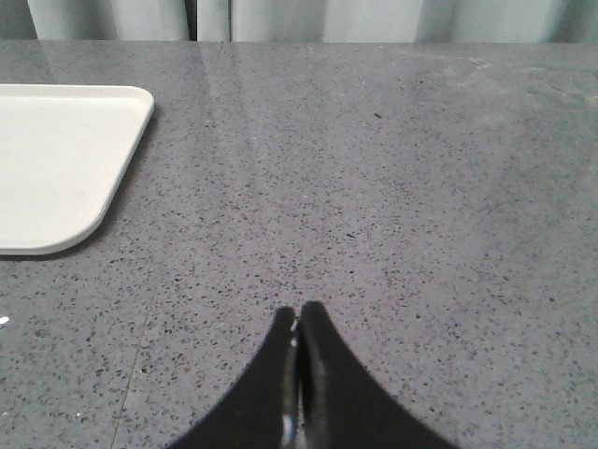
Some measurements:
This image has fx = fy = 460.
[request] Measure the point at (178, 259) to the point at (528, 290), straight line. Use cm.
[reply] 21.5
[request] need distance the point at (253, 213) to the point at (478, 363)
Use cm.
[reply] 17.2
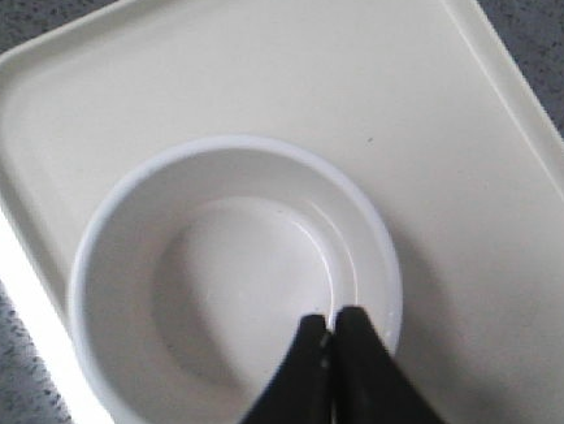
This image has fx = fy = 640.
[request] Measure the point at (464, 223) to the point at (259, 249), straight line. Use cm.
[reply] 9.1
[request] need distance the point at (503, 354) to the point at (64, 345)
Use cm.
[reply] 18.1
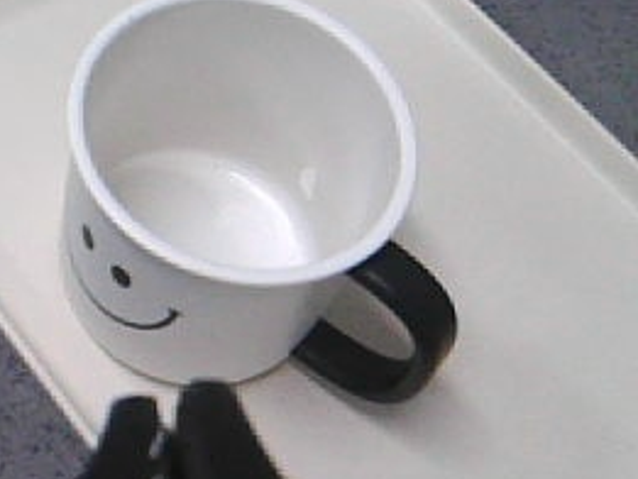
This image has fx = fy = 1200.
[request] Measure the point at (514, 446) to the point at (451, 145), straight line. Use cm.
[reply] 10.9
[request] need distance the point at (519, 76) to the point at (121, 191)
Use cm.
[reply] 16.3
